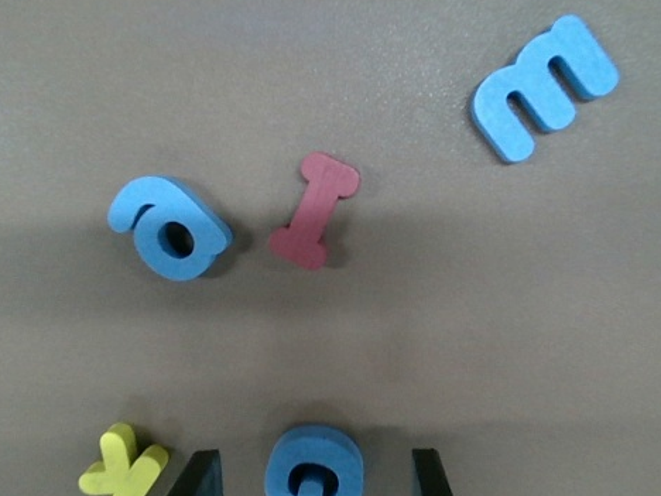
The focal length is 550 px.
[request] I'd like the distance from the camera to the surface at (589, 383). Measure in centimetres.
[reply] approximately 16.3 cm
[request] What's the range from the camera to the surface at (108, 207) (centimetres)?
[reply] approximately 16.7 cm
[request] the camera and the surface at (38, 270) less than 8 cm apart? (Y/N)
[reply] N
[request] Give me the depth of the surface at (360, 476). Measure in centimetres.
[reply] approximately 16.8 cm
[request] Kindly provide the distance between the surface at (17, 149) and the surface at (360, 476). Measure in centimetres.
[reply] approximately 14.4 cm
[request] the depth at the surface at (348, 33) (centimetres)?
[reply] approximately 15.4 cm
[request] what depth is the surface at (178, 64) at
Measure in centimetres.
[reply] approximately 15.9 cm
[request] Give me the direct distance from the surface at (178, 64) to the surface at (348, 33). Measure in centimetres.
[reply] approximately 4.9 cm
